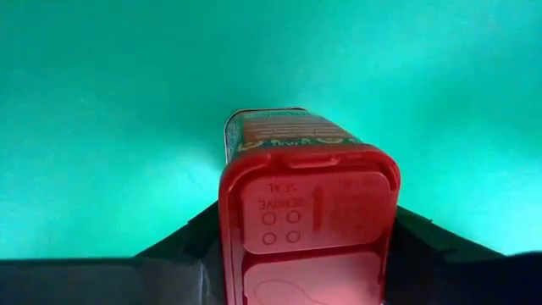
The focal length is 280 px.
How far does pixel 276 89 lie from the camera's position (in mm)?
195

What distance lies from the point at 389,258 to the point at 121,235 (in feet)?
0.609

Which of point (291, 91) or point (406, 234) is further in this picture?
point (291, 91)

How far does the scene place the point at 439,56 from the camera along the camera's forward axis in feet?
0.725

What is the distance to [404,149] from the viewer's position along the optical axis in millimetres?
236

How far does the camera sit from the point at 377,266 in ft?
0.253

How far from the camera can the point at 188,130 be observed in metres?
0.188

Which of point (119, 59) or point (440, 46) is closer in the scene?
point (119, 59)

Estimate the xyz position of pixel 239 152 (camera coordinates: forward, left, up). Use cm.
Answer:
(7.3, 0.9, 0.1)

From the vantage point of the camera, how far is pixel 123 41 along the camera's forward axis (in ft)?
0.541

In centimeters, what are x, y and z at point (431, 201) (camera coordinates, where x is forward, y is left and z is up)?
(26.0, -14.9, -4.5)

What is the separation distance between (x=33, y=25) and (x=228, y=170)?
0.553 feet

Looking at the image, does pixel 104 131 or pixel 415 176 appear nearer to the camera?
pixel 104 131

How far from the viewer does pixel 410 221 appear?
0.076 metres

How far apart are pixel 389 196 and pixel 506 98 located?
0.863 feet

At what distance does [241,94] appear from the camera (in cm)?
19.0

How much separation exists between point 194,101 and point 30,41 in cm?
9.4
